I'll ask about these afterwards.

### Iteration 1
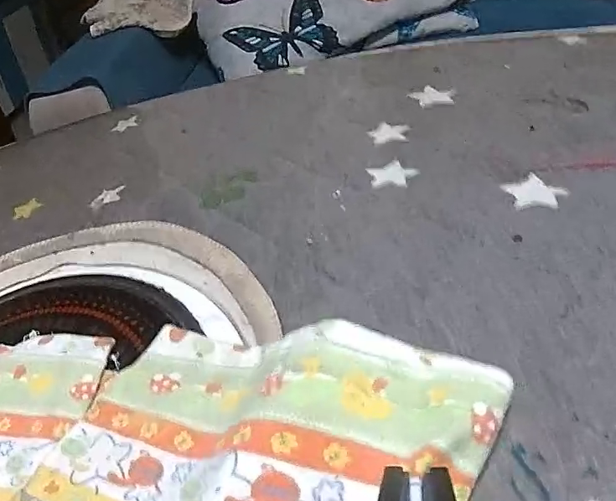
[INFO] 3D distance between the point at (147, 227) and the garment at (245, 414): 6.4 in
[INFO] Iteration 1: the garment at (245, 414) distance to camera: 8.0 in
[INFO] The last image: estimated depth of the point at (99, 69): 46.6 in

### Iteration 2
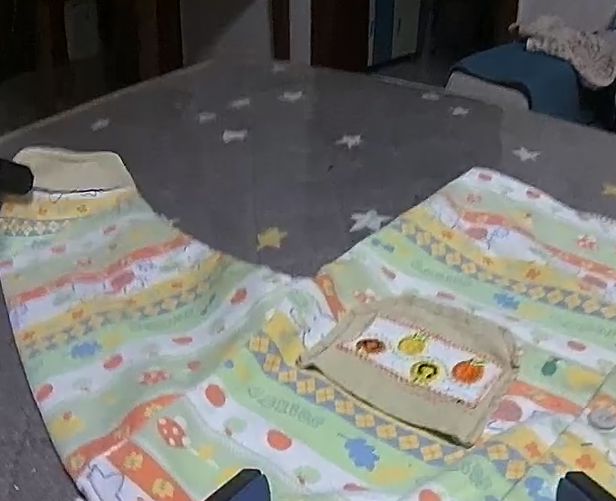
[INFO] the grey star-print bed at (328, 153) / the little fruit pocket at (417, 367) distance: 9.9 in

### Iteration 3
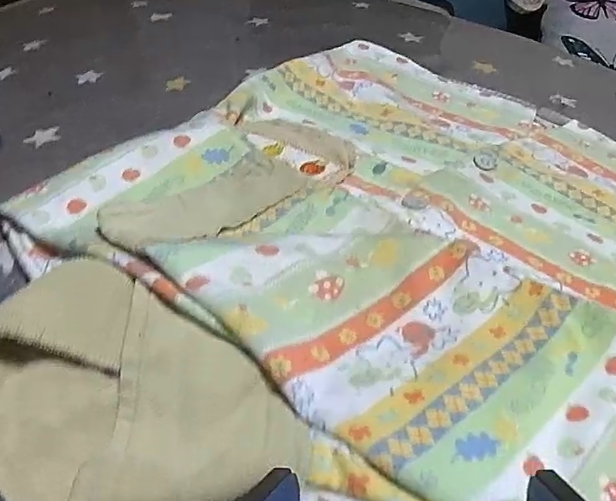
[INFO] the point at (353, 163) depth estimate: 13.5 in

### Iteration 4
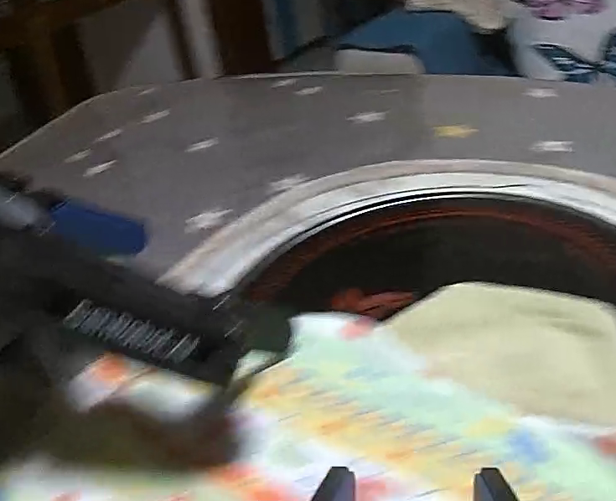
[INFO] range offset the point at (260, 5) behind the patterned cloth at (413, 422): 94.8 in

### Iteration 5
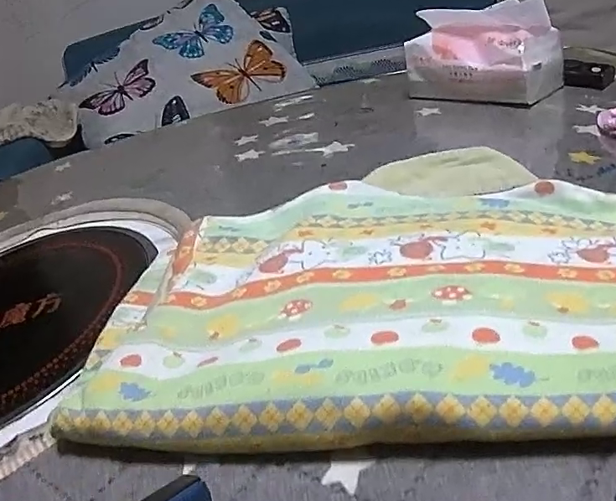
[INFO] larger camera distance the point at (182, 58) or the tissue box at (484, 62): The point at (182, 58)
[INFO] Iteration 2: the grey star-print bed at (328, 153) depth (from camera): 18.8 in
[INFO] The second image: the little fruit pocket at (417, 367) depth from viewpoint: 10.3 in
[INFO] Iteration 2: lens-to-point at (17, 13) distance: 147.0 in
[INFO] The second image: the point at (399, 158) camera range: 18.4 in
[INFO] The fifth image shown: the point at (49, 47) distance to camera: 76.3 in
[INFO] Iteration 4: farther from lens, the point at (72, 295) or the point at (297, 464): The point at (297, 464)
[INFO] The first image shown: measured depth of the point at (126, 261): 12.4 in
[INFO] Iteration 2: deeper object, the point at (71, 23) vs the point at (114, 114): The point at (71, 23)
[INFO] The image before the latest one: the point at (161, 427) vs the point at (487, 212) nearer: The point at (161, 427)
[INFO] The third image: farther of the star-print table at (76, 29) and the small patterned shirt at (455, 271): The star-print table
